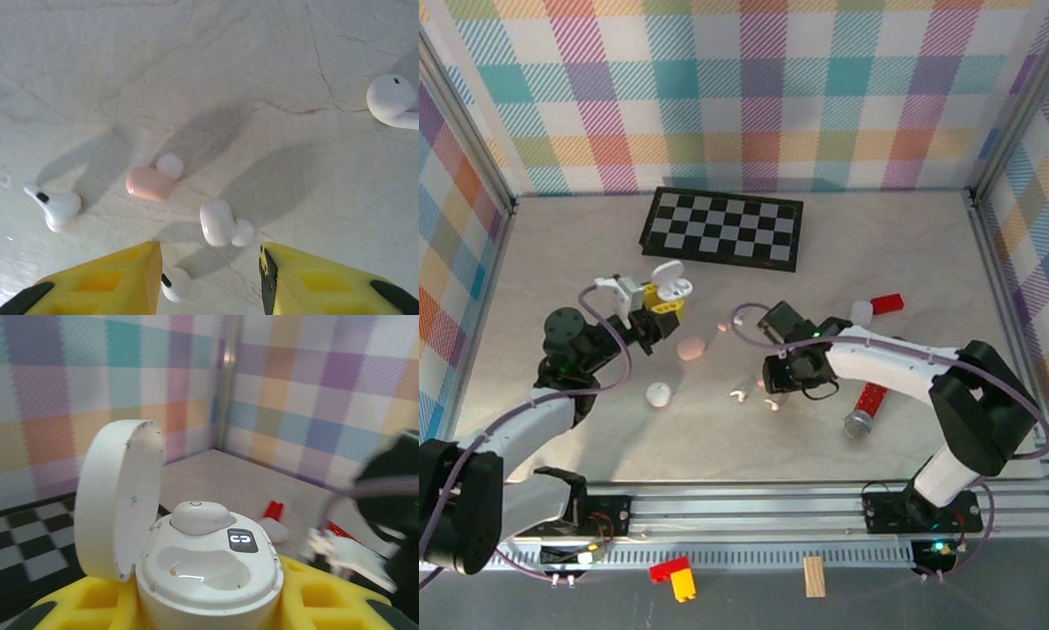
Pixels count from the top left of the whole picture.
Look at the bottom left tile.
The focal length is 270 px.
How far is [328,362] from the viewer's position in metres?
0.70

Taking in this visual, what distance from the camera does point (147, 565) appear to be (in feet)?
0.22

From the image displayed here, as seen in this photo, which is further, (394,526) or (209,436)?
(209,436)

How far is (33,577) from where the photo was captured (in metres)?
0.31

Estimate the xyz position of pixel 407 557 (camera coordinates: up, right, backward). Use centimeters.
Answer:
(-7.1, 16.6, -22.1)

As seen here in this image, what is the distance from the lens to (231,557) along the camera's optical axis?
0.07 meters

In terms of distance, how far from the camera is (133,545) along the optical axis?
73 millimetres

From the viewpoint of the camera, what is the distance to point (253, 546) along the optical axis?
77 mm

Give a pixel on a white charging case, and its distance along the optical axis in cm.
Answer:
[210, 575], 6.4 cm

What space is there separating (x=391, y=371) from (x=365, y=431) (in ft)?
0.49

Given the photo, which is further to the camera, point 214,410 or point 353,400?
point 214,410

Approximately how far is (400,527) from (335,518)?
0.45m

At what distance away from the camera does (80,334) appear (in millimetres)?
484

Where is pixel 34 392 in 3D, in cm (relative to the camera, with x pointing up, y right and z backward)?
(14.0, -30.4, -45.5)

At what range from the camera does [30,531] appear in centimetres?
38.2

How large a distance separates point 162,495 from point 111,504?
55.3 cm

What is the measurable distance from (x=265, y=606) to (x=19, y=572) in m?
0.36

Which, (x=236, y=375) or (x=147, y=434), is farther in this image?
(x=236, y=375)
